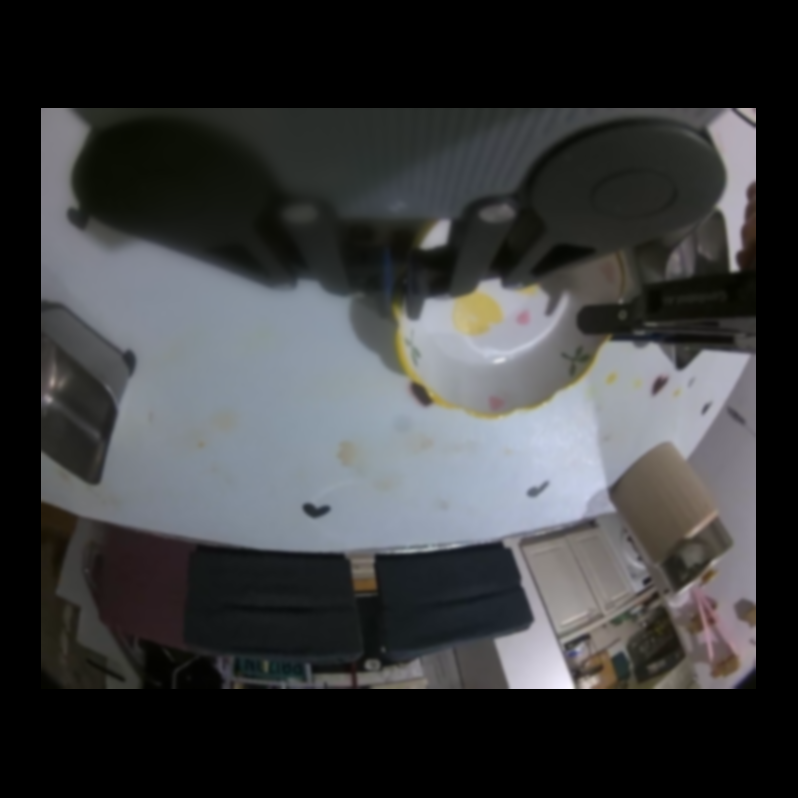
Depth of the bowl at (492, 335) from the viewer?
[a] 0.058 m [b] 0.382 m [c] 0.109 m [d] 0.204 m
d

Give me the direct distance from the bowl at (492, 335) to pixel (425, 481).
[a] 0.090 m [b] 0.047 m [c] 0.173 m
c

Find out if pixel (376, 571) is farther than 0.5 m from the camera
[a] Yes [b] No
a

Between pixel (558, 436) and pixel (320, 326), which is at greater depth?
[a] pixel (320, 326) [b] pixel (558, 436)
b

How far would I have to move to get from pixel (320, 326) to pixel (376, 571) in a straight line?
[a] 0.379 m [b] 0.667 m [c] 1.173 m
b

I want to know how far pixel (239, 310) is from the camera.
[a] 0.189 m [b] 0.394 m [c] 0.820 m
a

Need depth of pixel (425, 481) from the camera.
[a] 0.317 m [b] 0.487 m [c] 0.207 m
a

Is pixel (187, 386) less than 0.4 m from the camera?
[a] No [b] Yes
b

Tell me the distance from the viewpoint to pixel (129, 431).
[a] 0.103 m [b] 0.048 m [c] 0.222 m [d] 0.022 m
c

